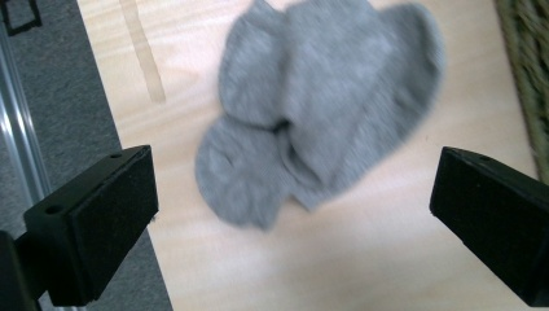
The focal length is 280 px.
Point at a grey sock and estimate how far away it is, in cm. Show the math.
Position in the image: (317, 103)
Endpoints: (219, 86), (407, 135)
Apparent size = √((407 − 219)² + (135 − 86)²) = 194 px
True size ≈ 11.5 cm
Depth = focal length × true size ÷ apparent size = 280 × 11.5 ÷ 194 = 16.6 cm
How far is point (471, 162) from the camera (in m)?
0.077
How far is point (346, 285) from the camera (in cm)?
17.3
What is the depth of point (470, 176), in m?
0.077
